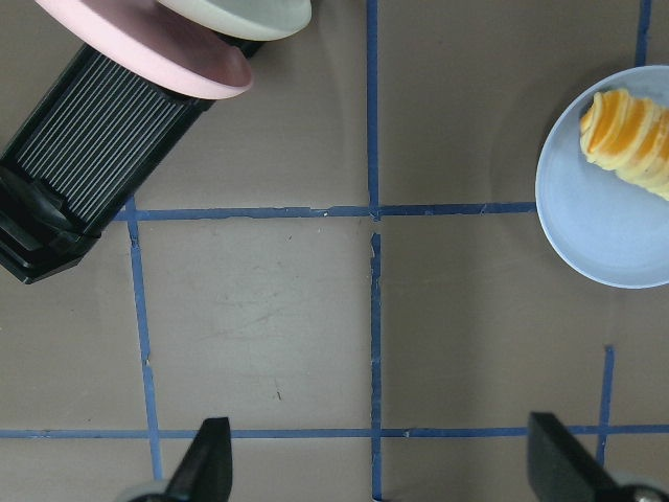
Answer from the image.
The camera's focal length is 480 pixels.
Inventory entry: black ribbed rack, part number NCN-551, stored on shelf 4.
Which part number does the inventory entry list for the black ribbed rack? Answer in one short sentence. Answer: The part number listed is NCN-551.
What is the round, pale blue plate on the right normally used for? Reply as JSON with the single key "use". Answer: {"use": "serving food"}
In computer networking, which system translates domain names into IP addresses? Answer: The Domain Name System (DNS)
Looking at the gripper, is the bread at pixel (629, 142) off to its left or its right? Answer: right
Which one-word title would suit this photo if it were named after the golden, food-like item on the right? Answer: Bread
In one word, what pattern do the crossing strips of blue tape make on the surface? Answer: Grid
